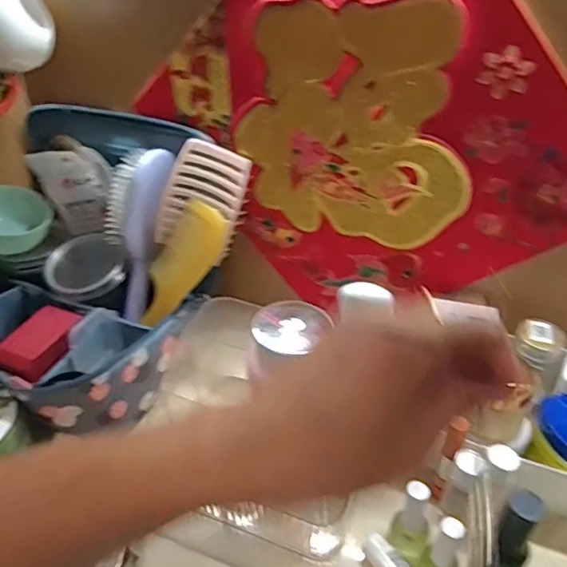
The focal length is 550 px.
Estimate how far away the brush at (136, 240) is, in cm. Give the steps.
Edges: (159, 148), (126, 320)
Actual span parallel to the image plane ≈ 17.7 cm
Span in pixels = sqrt((159 - 126)^2 + (320 - 148)^2) = 175 px
Depth = focal length * actual span / span in pixels = 550 * 17.7 / 175 = 55.6 cm
